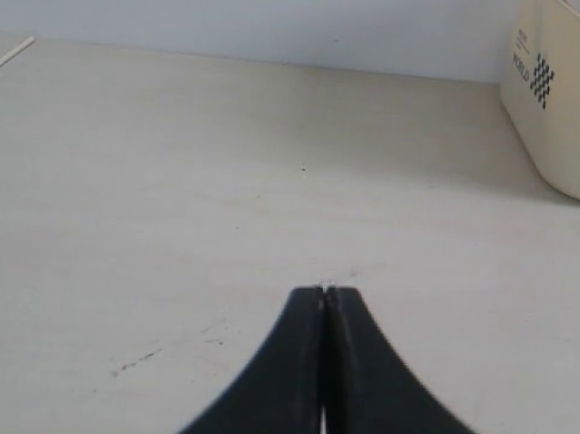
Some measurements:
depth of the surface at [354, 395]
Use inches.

The surface at [354, 395] is at a depth of 3.1 inches.

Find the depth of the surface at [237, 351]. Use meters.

Along the camera's viewing axis, the surface at [237, 351] is 0.346 meters out.

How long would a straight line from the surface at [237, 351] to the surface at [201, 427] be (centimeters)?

In the real scene, the surface at [237, 351] and the surface at [201, 427] are separated by 28.0 centimeters, point to point.

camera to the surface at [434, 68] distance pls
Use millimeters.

Relative to the camera, the surface at [434, 68] sits at a depth of 660 millimeters.

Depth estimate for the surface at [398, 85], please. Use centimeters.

The surface at [398, 85] is at a depth of 64.8 centimeters.

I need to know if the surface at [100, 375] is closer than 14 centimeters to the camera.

No.

